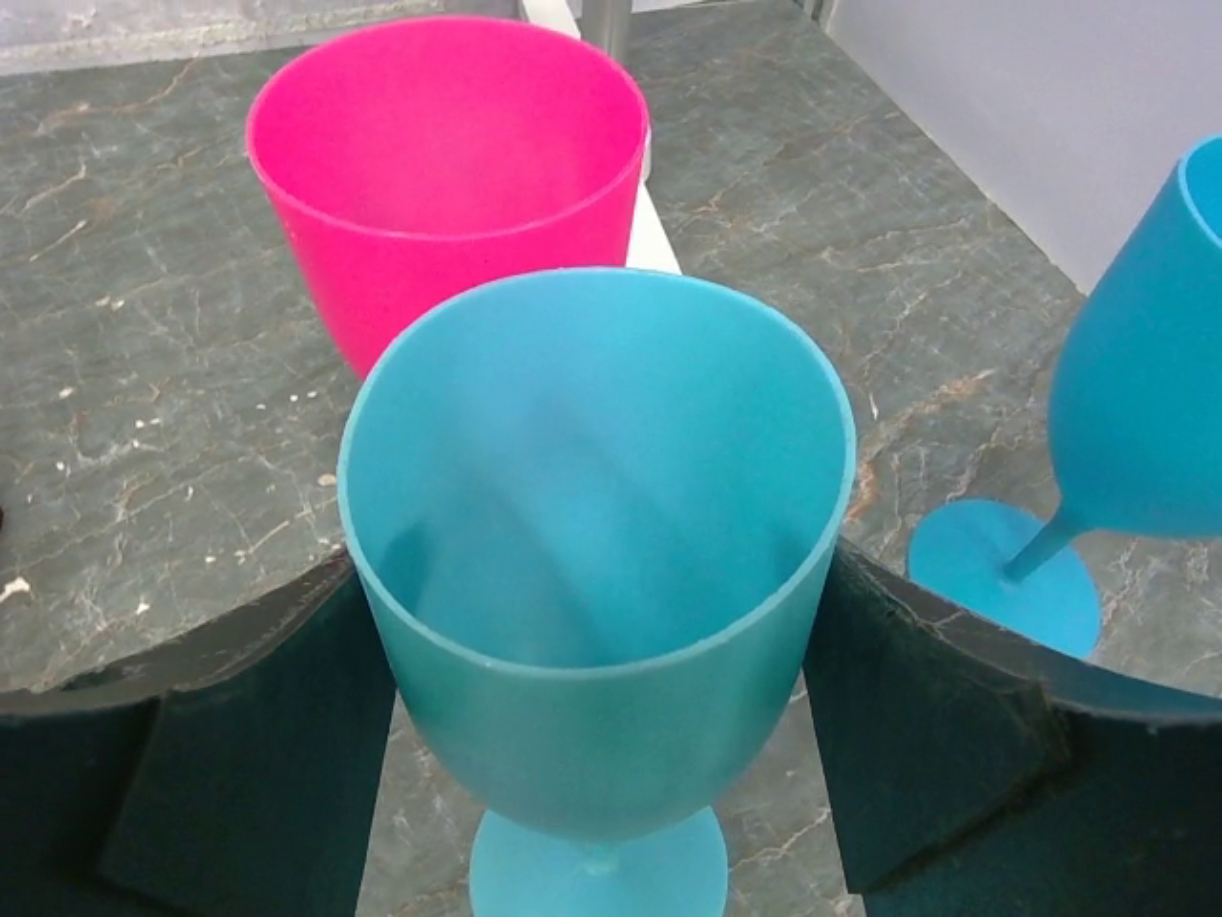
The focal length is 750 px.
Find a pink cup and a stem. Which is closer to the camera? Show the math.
Pink cup: pixel (440, 157), depth ≈ 20.0 cm
Stem: pixel (1062, 526), depth ≈ 24.6 cm
Compare the depths: 20.0 < 24.6
Closer to the camera: pink cup
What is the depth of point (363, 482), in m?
0.112
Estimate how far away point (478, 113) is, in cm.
19.4
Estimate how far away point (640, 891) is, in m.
0.211
